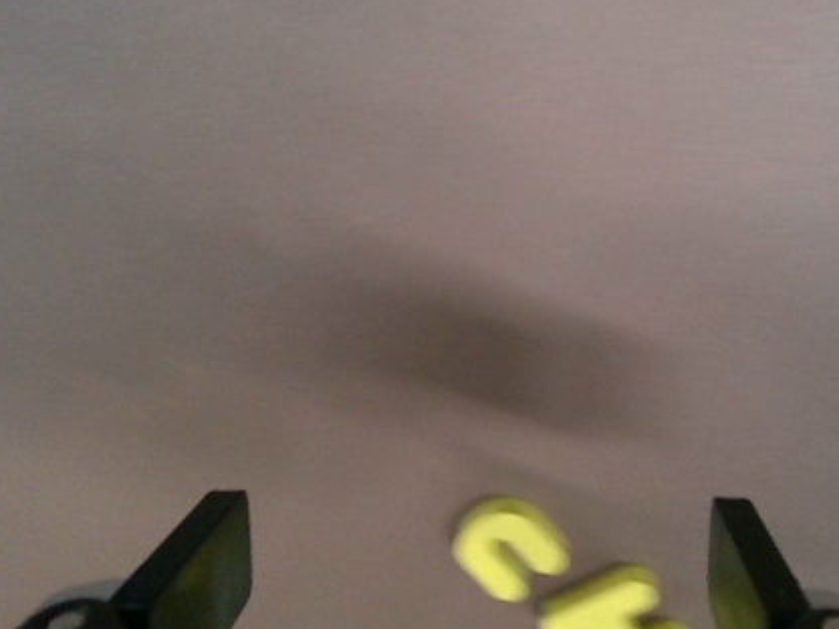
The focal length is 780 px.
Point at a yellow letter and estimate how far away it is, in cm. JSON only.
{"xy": [505, 543], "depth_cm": 21.5}
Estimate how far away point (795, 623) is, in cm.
11.0
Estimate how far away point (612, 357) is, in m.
0.200
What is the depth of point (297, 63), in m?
0.187
